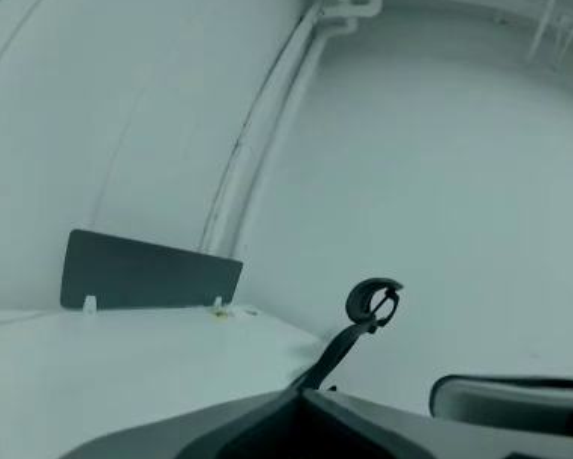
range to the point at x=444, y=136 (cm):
113.8
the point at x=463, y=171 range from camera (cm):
105.9
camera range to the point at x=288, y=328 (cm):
112.5
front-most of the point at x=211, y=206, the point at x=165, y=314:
point at x=165, y=314
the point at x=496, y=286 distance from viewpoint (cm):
86.7
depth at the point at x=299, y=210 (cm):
136.9
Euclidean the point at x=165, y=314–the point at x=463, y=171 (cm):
159.5
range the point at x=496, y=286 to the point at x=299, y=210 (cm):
116.2
